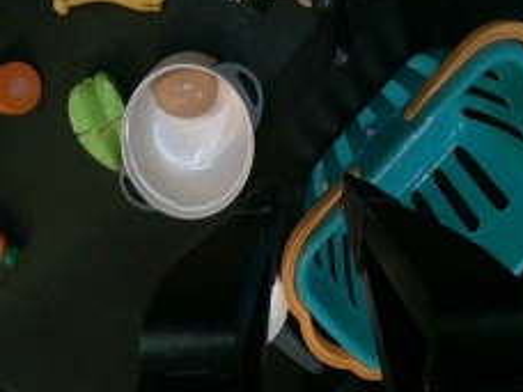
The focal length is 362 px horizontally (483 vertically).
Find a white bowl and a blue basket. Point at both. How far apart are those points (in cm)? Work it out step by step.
White bowl: at (191, 143), depth ≈ 37.9 cm
Blue basket: at (471, 170), depth ≈ 39.9 cm
Gap across the image ≈ 30.6 cm
Depth gap = 39.9 - 37.9 = 2.0 cm
Straight-line distance = √(gap across the image² + depth gap²) = √(30.6² + 2.0²) = 30.7 cm
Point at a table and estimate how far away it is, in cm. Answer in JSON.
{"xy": [69, 253], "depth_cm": 40.2}
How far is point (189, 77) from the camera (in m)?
0.320
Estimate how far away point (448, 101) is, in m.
0.255
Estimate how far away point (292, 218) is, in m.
0.436
